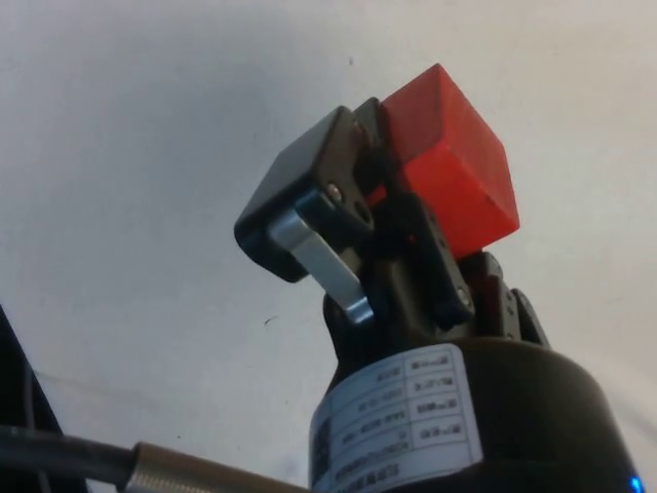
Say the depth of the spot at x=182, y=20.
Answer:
14.4 in.
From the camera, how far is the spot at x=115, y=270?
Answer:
19.8 in.
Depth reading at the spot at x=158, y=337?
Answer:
22.1 in.
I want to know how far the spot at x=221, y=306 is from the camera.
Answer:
21.1 in.
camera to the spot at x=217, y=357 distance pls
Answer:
23.0 in.
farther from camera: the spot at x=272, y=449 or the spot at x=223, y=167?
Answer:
The spot at x=272, y=449.
